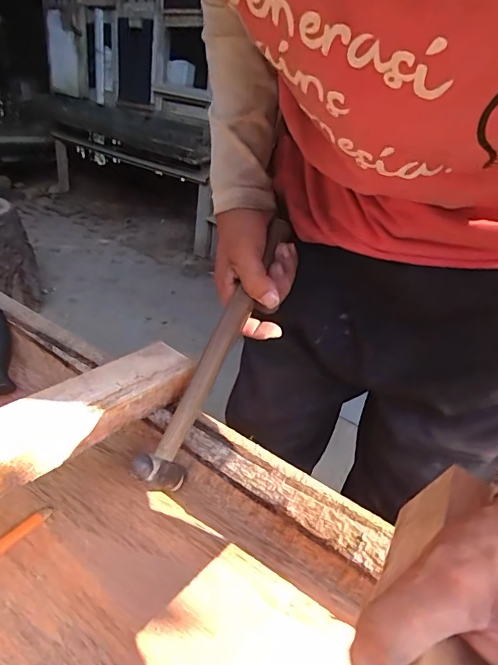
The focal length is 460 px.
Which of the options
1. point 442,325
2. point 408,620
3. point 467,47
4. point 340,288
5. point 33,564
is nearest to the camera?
point 408,620

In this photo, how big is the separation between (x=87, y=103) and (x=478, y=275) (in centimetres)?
247.4

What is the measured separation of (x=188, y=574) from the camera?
1.165ft

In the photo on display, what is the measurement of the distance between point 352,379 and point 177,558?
26.3 cm

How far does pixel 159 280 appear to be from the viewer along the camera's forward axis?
78.97 inches

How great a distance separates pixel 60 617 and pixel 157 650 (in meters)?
0.076

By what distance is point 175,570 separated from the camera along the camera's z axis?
0.356 metres

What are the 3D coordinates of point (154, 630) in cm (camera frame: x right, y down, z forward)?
(-7.0, 21.9, 31.6)

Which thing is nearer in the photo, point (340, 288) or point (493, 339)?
point (493, 339)

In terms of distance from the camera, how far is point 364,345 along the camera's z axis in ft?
1.662

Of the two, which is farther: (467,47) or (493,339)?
(493,339)

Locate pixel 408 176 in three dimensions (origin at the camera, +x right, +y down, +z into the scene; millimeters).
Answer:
(97, -96, 301)

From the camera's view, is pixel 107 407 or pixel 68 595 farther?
pixel 107 407

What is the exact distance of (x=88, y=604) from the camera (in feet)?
1.059

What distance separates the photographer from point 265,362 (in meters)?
0.577

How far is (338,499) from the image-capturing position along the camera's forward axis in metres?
0.376

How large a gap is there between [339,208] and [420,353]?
16.7 centimetres

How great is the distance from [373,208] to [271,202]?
0.371 ft

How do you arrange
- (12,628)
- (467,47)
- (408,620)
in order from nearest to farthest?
1. (408,620)
2. (467,47)
3. (12,628)

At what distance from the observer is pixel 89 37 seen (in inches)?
91.75

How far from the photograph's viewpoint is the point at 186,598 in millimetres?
342

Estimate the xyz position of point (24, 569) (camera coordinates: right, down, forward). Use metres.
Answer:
(-0.180, 0.189, 0.339)

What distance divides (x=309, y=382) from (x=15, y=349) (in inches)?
14.41
